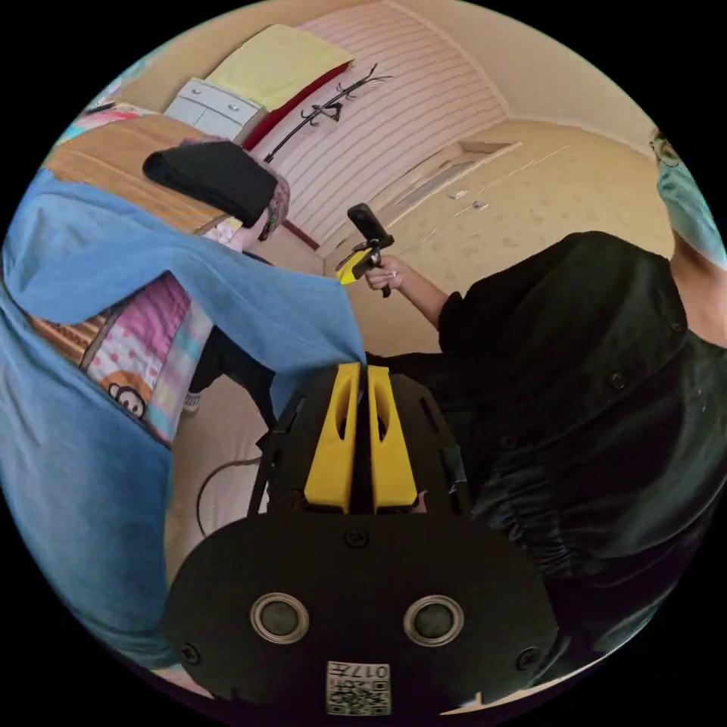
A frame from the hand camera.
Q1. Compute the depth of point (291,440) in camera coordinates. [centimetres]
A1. 7.7cm

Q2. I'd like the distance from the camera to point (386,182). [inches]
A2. 75.0in

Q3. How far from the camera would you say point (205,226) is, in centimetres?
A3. 31.6cm

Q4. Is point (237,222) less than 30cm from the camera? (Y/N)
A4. N

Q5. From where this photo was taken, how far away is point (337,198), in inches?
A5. 76.8in

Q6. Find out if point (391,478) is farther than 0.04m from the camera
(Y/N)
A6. Y

